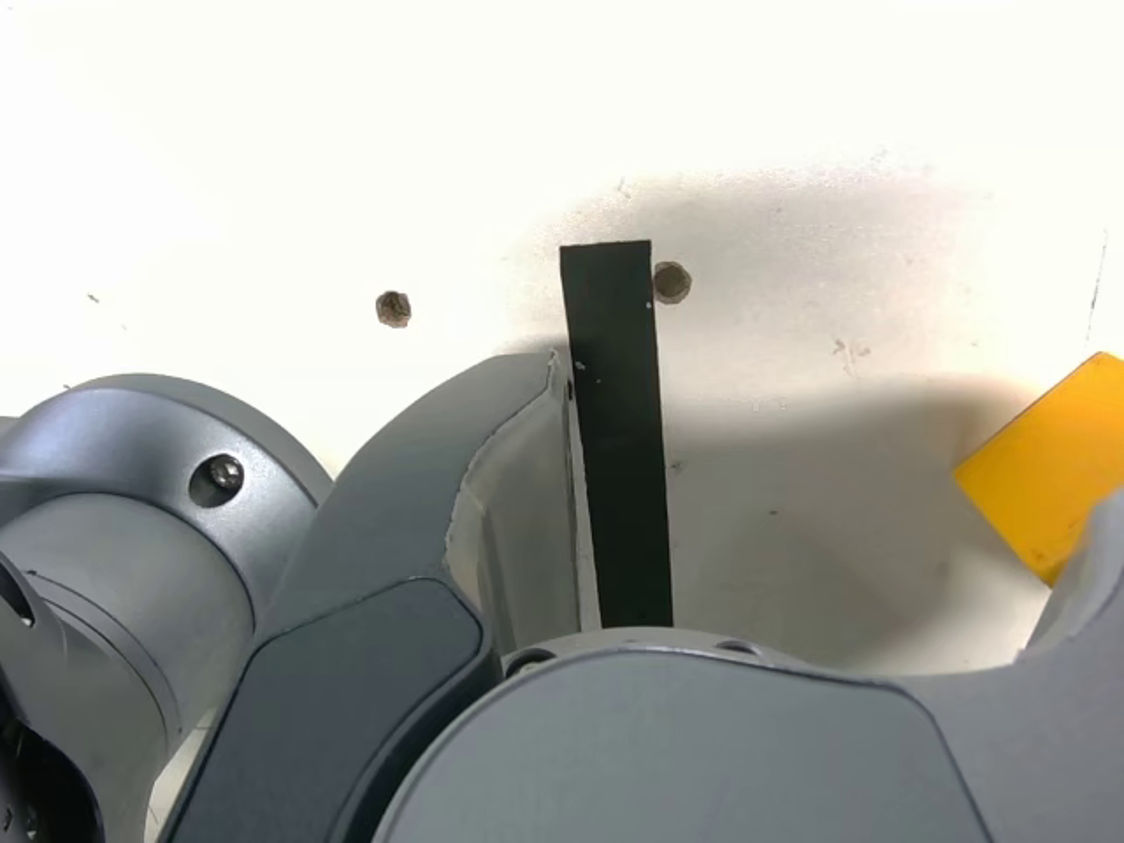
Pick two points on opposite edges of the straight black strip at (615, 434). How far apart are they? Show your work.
Actual size ≈ 1.9 cm
Edges: (582, 437), (661, 432)
Size in pixels = √((661 − 582)² + (437 − 432)²) = 79 px
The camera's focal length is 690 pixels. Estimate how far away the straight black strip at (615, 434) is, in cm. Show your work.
Depth = focal length × actual size / size in pixels = 690 × 1.9 / 79 = 16.6 cm
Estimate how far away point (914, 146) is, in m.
0.134
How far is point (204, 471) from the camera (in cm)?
17.0
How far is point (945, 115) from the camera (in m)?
0.131
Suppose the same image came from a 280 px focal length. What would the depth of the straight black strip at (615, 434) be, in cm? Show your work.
Depth = focal length × actual size / size in pixels = 280 × 1.9 / 79 = 6.7 cm
